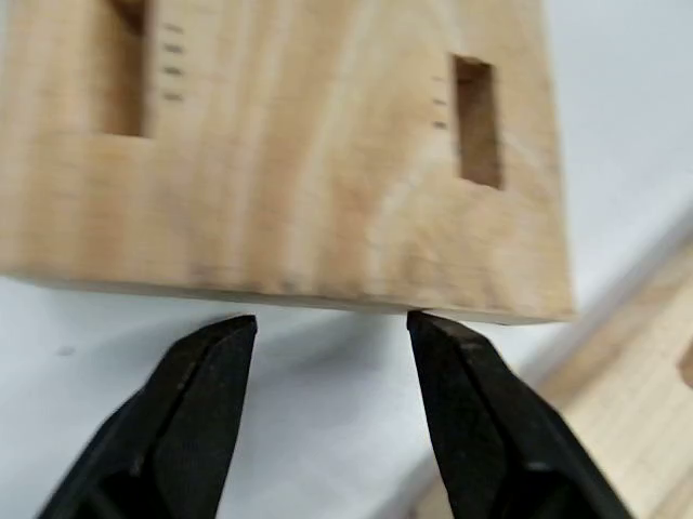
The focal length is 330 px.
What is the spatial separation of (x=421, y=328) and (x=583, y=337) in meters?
0.102

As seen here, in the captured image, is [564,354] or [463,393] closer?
[463,393]

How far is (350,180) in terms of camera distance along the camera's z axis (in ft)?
0.272

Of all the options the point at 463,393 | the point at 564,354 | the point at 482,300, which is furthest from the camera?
the point at 564,354

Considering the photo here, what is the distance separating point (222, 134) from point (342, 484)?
0.108 m

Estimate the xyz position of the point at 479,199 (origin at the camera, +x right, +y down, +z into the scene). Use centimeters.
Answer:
(3.9, -2.5, 9.4)

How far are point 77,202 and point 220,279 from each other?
3.2 centimetres

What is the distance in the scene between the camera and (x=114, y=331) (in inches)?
3.74

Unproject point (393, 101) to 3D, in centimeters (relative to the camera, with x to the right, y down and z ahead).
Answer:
(1.4, -5.0, 8.9)

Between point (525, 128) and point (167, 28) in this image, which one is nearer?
point (167, 28)

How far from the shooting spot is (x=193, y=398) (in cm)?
6.3

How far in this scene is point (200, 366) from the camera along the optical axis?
6.6cm

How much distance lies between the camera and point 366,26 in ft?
0.289

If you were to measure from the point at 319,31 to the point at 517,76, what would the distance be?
0.065m

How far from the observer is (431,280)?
8.6cm

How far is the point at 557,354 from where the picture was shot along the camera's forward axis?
136mm

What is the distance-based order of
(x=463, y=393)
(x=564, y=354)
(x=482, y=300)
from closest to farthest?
1. (x=463, y=393)
2. (x=482, y=300)
3. (x=564, y=354)

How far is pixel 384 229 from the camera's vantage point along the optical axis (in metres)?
0.084

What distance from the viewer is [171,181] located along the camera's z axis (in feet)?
0.238

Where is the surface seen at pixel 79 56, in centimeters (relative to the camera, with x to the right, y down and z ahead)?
(-5.8, -5.1, 7.2)

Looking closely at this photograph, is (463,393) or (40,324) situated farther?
(40,324)

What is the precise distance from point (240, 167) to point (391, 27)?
0.194 feet

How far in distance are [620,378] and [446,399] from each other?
99 millimetres
